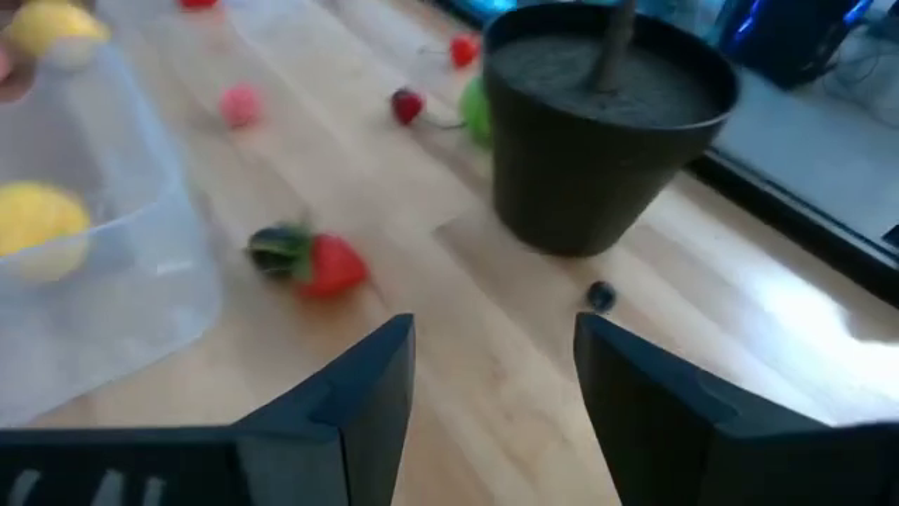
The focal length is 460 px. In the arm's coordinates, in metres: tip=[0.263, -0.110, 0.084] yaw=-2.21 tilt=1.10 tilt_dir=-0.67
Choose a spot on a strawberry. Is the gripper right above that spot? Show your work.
Strawberry: pixel (318, 263)
Spot straight below the gripper: (469, 465)
Offset right in the image ~ -0.072 m
Offset up in the image ~ 0.076 m
Image right, in the arm's axes = (cos(yaw), sin(yaw)) = (cos(-2.21), sin(-2.21)) = (-0.597, -0.803)
Image up, in the arm's axes = (-sin(yaw), cos(yaw)) = (0.803, -0.597)
Move = offset right * image right + offset up * image up = -0.072 * (-0.597, -0.803) + 0.076 * (0.803, -0.597) = (0.104, 0.012) m
Target = tip + move = (0.263, -0.110) + (0.104, 0.012) = (0.367, -0.098) m
Length of the move = sqrt(0.104**2 + 0.012**2) = 0.105 m
Lined up (within 0.02 m)? 0.105 >= 0.02, so no
